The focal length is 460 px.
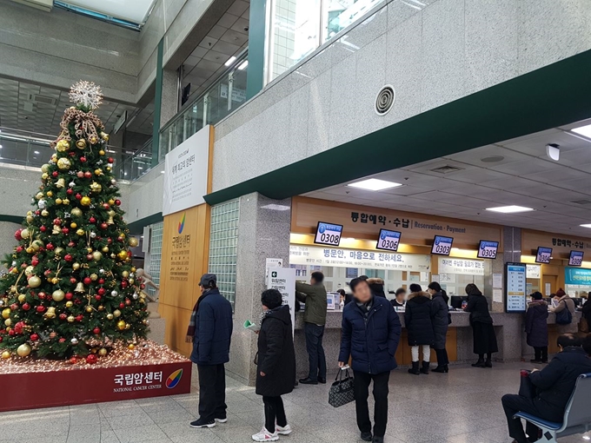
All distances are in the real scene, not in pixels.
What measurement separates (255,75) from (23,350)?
4.68 metres

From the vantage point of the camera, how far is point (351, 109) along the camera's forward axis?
4539 millimetres

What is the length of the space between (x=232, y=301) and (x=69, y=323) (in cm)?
235

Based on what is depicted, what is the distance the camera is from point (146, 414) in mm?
4879

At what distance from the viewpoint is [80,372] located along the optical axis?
5195mm

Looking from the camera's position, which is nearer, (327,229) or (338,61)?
(338,61)

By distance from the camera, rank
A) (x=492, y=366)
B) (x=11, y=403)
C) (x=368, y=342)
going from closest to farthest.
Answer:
(x=368, y=342) → (x=11, y=403) → (x=492, y=366)

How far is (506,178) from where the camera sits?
19.1 feet

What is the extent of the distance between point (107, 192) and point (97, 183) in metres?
0.22

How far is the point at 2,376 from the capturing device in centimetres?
482

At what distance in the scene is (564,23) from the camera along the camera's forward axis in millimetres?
2703

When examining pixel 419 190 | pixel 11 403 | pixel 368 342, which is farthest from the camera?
pixel 419 190

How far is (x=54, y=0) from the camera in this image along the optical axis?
13758 millimetres

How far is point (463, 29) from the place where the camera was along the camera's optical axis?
11.1 feet

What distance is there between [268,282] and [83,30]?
12.4 metres

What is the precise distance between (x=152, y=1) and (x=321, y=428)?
13.3 meters

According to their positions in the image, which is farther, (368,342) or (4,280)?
(4,280)

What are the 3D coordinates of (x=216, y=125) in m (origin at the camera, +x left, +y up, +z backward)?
(1.34, 1.64, -7.88)

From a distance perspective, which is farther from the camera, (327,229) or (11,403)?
(327,229)

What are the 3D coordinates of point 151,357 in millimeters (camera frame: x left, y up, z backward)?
(1900, -1797, -6102)

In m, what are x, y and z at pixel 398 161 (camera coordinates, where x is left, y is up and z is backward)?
(-1.05, 0.61, -4.70)

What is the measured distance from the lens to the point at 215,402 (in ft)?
15.0

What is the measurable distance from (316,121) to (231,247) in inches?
116
